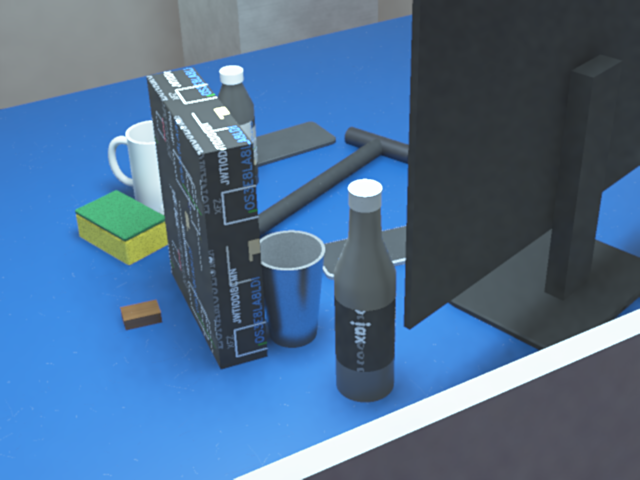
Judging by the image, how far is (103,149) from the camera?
146.9 centimetres

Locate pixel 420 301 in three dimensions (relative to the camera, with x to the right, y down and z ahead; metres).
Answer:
(0.095, 0.058, 0.934)

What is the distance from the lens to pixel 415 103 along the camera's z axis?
32.02 inches

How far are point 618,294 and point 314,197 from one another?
41.3 cm

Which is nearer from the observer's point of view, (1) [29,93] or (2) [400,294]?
(2) [400,294]

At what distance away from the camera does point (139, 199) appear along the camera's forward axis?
51.38 inches

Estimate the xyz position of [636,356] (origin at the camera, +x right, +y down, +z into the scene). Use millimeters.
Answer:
(226, 83, 707)

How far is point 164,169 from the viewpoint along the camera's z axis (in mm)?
1079

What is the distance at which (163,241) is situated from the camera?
1236 millimetres

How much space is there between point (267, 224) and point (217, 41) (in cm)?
136.3

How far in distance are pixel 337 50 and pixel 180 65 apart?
2234 millimetres

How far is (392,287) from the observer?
3.063 ft

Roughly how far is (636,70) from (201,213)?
51.0cm

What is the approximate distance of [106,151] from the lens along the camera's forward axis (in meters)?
1.464

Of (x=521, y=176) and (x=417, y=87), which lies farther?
(x=521, y=176)

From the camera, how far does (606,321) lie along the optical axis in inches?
42.57

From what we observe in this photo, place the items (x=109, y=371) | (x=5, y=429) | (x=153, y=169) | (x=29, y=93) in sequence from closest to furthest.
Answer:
(x=5, y=429), (x=109, y=371), (x=153, y=169), (x=29, y=93)

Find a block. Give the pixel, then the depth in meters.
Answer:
[141,314], 1.103 meters

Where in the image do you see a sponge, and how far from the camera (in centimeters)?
[122,227], 120.7 centimeters
